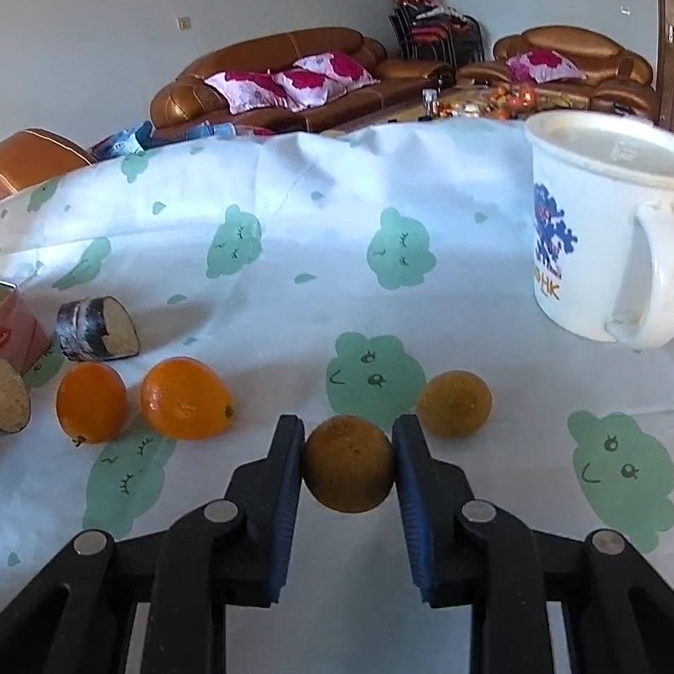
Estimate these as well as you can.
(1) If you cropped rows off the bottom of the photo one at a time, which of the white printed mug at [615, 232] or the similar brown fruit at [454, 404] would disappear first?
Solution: the similar brown fruit
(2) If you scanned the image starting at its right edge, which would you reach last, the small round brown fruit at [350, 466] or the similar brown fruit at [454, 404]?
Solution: the small round brown fruit
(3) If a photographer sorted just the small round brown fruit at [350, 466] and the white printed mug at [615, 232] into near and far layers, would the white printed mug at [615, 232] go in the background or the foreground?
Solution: the background
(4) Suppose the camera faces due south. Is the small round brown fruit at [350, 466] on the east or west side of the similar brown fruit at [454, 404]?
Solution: east
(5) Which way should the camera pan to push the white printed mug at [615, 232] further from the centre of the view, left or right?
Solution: left
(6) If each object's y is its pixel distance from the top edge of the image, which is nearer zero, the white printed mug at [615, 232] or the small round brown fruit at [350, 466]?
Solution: the white printed mug
